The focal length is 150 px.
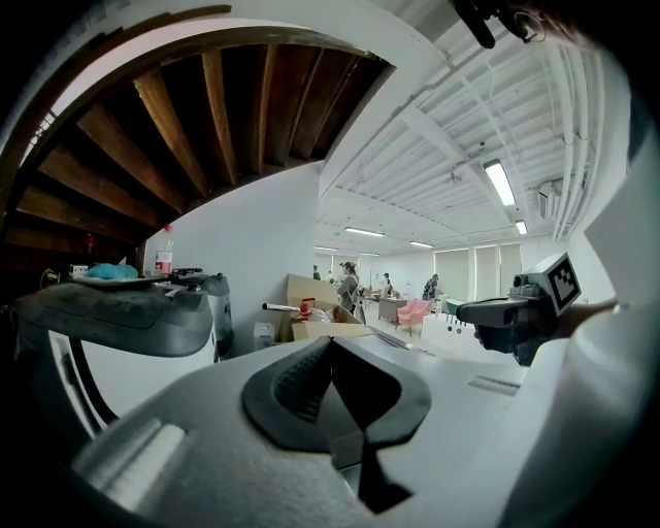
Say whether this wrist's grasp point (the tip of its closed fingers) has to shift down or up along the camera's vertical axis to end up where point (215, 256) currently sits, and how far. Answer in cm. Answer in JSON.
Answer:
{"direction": "up", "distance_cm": 10.2}

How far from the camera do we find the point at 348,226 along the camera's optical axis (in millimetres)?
4434

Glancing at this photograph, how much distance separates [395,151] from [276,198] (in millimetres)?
1499

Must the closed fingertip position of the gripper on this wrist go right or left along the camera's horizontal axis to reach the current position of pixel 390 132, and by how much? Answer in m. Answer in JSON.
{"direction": "right", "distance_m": 0.637}

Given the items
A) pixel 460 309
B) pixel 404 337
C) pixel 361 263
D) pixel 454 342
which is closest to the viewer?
pixel 460 309

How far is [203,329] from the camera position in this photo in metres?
0.345

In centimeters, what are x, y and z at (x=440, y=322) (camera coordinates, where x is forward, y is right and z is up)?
(269.8, 232.5, -126.4)

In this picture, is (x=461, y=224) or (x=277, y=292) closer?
(x=277, y=292)

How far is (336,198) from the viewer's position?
2.672m

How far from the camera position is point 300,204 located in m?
1.673

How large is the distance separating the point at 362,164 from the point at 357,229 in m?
2.102

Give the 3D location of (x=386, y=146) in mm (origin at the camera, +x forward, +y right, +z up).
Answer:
(1511, 670, 1334)

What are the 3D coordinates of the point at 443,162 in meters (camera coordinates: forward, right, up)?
(1.542, 1.496, 1.287)

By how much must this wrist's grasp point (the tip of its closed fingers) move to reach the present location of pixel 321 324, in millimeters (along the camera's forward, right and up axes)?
(831, -54, -344)

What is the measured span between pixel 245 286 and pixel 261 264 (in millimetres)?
264

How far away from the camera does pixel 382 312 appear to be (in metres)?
4.780

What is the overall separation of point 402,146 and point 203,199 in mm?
2184

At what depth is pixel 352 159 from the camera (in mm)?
1502

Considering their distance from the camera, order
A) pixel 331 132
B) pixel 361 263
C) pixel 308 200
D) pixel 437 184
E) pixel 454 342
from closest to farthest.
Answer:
pixel 331 132 → pixel 308 200 → pixel 437 184 → pixel 454 342 → pixel 361 263

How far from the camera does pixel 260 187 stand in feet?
4.756

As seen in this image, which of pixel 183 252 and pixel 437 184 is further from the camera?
pixel 437 184

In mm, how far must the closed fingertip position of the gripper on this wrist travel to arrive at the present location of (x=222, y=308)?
1115

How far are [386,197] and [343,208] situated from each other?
97.1 cm

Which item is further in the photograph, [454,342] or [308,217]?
[454,342]

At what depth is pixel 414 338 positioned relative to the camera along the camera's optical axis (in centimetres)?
330.8

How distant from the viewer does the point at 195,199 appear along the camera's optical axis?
114.4 cm

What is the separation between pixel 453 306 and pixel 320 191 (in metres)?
5.355
